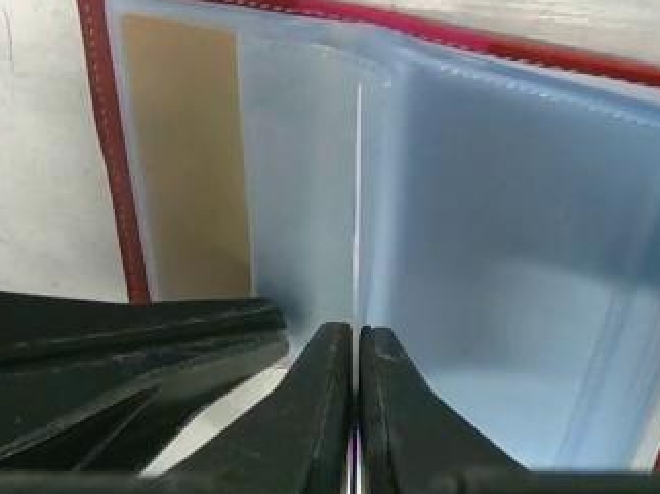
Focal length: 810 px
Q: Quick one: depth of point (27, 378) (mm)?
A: 161 mm
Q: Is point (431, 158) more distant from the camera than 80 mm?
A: yes
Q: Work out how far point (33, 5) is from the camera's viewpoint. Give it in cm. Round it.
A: 21 cm
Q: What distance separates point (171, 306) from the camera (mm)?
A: 188 mm
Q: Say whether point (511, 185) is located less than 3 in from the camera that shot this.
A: no
